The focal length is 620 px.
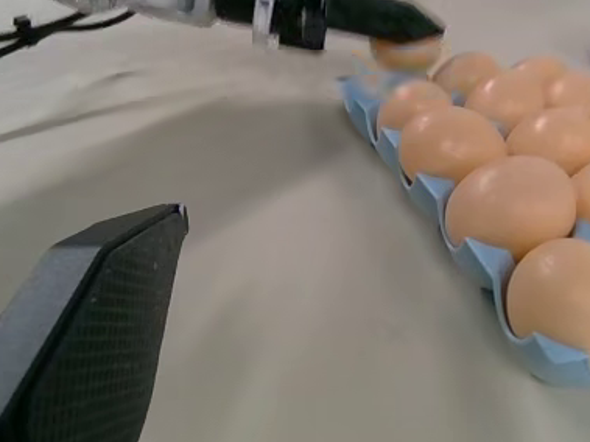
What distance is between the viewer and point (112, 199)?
0.296 meters

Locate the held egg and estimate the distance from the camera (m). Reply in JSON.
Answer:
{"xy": [407, 52], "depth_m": 0.362}

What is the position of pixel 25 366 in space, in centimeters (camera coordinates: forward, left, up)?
(6.4, 2.6, -1.4)

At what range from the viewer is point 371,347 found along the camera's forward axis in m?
0.217

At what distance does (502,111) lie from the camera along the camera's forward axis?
29.9 cm

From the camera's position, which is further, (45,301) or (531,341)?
(531,341)

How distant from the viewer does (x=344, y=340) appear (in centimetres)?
22.0

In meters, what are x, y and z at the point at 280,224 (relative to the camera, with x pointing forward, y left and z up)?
(0.281, 0.006, -0.001)

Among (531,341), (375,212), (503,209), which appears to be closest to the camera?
(531,341)

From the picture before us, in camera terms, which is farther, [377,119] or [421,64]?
[421,64]

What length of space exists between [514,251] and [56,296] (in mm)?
174

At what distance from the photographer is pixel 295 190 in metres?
0.307

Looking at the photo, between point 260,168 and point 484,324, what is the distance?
0.148 meters

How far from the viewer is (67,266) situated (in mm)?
77

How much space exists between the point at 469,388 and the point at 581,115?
14.2 centimetres

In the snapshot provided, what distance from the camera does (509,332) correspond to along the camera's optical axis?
19.6cm

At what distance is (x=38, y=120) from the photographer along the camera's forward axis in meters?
0.365
